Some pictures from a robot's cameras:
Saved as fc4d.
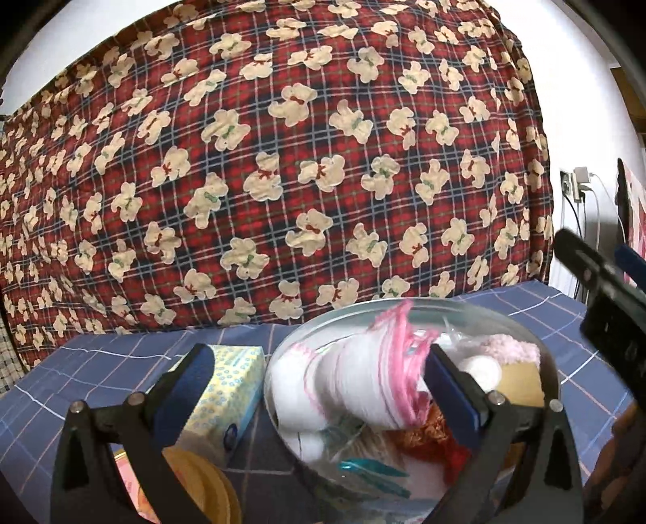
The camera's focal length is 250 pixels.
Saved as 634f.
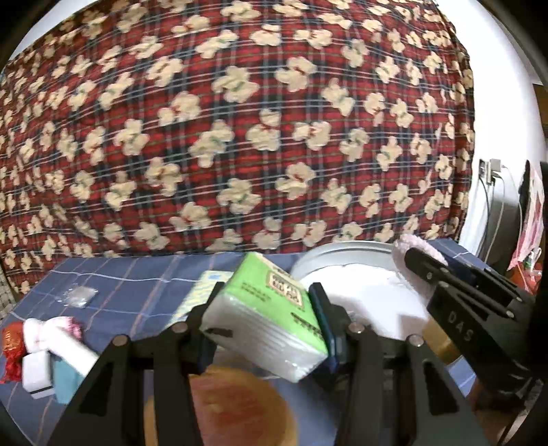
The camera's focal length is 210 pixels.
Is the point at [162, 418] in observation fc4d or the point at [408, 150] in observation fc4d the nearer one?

Going with the point at [162, 418] in observation fc4d.

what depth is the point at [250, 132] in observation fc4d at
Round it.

Roughly 0.32 metres.

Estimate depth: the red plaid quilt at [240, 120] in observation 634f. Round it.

It's roughly 0.32 metres from the lens.

